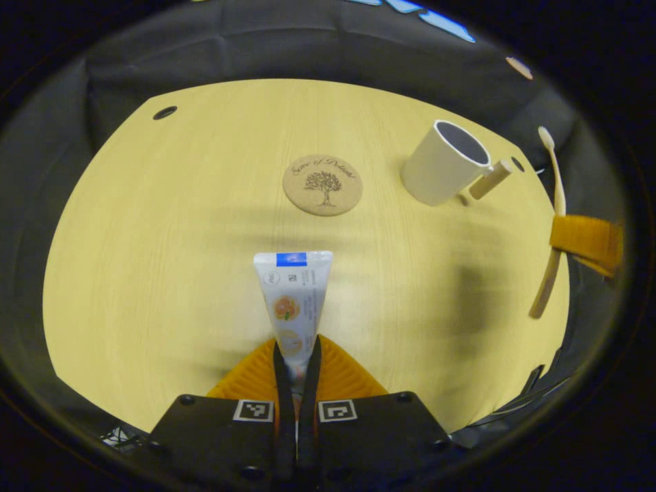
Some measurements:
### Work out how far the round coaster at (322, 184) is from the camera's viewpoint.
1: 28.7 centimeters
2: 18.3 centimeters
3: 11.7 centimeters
1

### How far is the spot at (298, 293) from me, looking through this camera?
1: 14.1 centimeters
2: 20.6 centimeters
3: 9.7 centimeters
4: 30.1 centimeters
3

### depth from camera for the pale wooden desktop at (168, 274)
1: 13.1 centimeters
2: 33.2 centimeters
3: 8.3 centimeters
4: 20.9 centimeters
4

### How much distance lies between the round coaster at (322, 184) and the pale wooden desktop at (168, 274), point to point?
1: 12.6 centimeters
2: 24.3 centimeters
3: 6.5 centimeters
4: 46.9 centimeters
2

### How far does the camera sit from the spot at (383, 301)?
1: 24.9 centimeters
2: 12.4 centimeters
1

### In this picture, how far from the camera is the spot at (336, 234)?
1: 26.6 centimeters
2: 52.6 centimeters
1

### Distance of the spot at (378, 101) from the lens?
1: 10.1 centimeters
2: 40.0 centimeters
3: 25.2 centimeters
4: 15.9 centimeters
2

